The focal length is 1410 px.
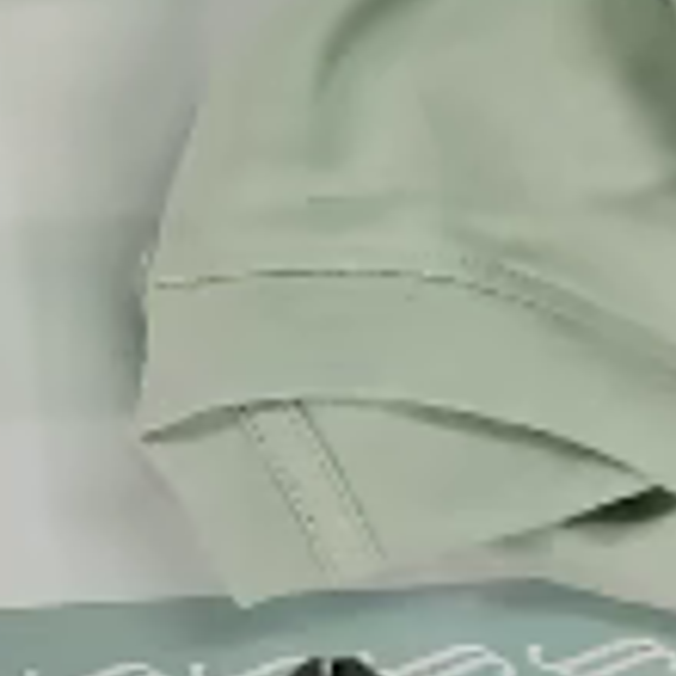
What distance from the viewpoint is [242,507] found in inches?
11.88

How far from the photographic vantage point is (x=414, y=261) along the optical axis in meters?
0.291

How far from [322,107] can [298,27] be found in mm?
16

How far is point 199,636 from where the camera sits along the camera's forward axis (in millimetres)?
308

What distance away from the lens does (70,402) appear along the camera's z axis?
29.6cm

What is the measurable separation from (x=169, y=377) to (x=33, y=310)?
31 millimetres

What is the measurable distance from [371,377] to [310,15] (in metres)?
0.075

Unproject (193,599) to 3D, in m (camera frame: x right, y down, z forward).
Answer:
(-0.032, 0.057, 0.306)

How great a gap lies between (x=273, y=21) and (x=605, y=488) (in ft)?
0.379

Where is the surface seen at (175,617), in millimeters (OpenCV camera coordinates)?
(-36, 62, 307)

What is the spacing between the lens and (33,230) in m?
0.287

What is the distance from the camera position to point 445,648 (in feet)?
1.017

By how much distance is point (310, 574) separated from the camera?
0.303 metres

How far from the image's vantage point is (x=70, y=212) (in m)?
0.287

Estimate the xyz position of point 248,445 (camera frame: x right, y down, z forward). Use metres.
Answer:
(-0.019, 0.023, 0.298)

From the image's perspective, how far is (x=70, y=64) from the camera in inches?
11.03

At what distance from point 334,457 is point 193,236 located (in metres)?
0.056

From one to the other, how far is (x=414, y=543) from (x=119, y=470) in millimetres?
65
